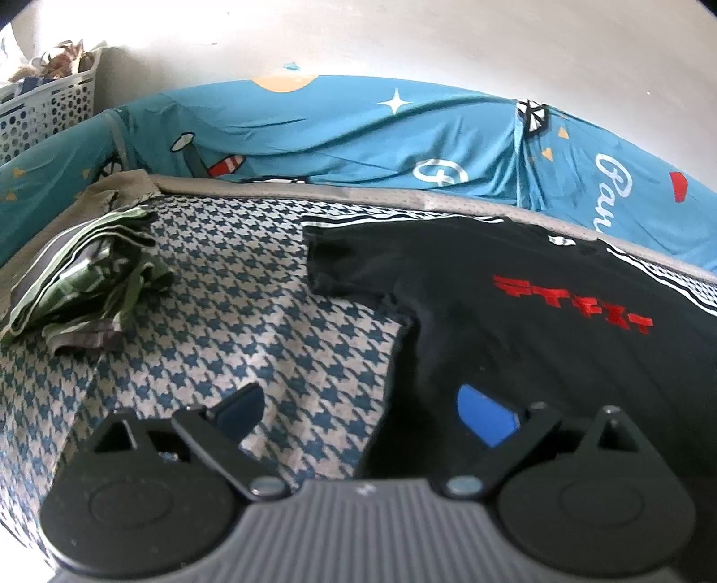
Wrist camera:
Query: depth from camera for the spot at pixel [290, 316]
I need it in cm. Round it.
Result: 28 cm
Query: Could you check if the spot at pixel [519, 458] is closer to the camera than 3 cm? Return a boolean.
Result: false
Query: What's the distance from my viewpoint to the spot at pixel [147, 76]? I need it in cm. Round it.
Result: 45 cm
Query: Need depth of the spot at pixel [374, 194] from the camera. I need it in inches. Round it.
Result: 18 in
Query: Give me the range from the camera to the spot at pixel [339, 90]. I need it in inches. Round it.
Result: 16 in
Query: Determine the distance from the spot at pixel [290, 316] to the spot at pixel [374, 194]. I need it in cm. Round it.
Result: 25 cm
